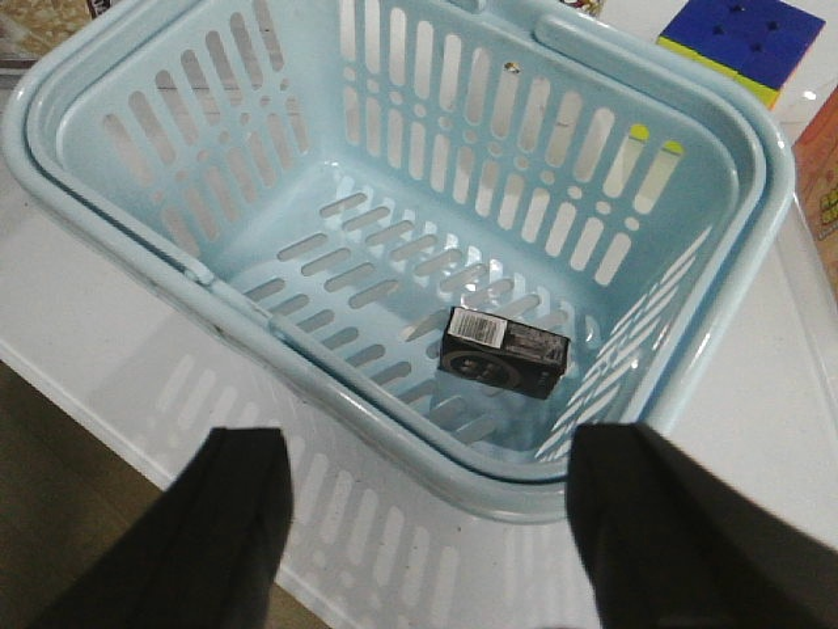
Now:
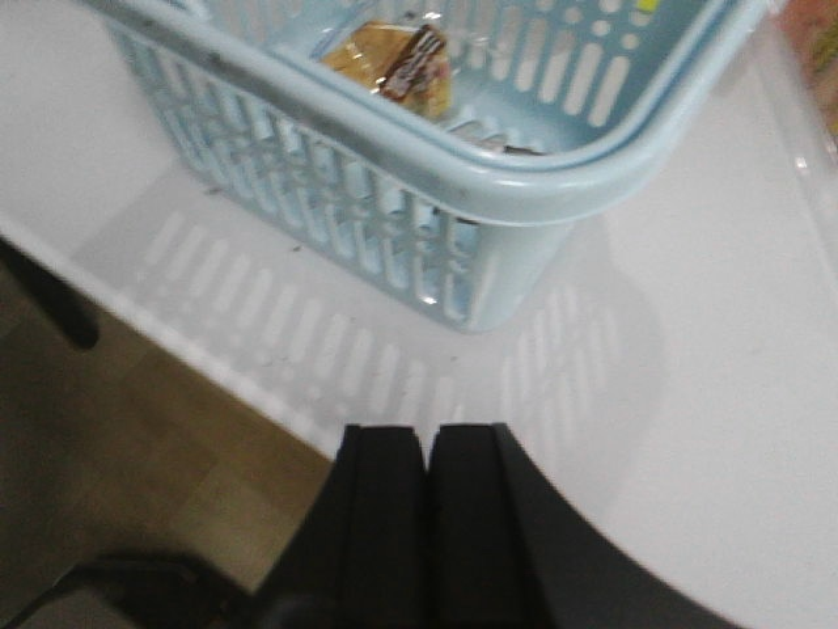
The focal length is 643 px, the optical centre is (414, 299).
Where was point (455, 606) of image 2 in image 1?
on the gripper
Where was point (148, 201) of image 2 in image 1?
[162, 340]
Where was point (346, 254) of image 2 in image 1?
hidden
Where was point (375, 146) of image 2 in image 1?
[372, 437]
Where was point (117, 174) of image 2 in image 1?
[133, 310]
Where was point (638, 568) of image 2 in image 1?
on the gripper
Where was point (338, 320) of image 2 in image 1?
[344, 479]
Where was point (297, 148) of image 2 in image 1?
hidden
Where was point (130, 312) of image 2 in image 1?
[140, 464]
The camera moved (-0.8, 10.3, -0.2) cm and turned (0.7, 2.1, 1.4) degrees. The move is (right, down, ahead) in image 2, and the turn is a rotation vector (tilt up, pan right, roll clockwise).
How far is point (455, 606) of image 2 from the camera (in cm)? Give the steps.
Match in image 1: it moves with the camera, so can't triangulate
Estimated depth ≈ 7.3 cm
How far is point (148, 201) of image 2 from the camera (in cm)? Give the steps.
Match in image 1: (162, 340)
Lens distortion: small
Corrected for the turn = (162, 340) rotated by (-0.7, -2.1, -1.4) degrees = (135, 355)
Shift in y = 355 − 201 = 154 px
Pixels from centre = 355 − 299 = 56 px
Depth = (focal length × move down − pixels from centre × move ahead) ÷ shift = (643 × 10.3 − 56 × (-0.2)) ÷ 154 = (6622.9 − (-11.2)) ÷ 154 = 6634.1 ÷ 154 = 43.1 cm
